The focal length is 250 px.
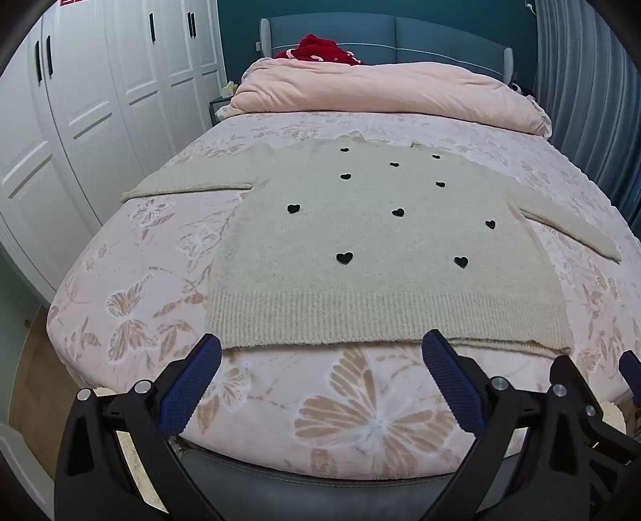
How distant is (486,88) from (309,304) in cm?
154.7

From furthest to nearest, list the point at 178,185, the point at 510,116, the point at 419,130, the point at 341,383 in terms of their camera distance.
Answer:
the point at 510,116 > the point at 419,130 > the point at 178,185 > the point at 341,383

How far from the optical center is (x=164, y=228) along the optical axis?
37.4cm

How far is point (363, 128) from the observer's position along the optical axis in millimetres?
690

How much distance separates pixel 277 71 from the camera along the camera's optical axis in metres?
0.898

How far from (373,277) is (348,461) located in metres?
0.198

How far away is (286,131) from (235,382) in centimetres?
69.3

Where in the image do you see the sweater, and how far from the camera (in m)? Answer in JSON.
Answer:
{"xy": [361, 240], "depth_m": 0.324}

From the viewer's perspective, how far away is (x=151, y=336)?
0.772 ft

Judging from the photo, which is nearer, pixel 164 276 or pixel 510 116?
pixel 164 276

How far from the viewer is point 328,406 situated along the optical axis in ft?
0.636

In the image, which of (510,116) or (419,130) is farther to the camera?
(510,116)

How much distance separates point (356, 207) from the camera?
374 mm

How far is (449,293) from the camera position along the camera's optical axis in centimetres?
25.7

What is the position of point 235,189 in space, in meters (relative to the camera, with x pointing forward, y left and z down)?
(0.447, 0.164, -0.136)

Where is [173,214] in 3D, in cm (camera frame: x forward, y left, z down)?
(40.2, 27.5, -8.6)

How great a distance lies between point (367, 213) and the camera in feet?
1.193

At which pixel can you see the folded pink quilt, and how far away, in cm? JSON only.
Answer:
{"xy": [381, 87], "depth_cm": 80.0}

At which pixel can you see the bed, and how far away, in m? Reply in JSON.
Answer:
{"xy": [361, 421], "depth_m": 0.184}

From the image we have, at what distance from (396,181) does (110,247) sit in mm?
561
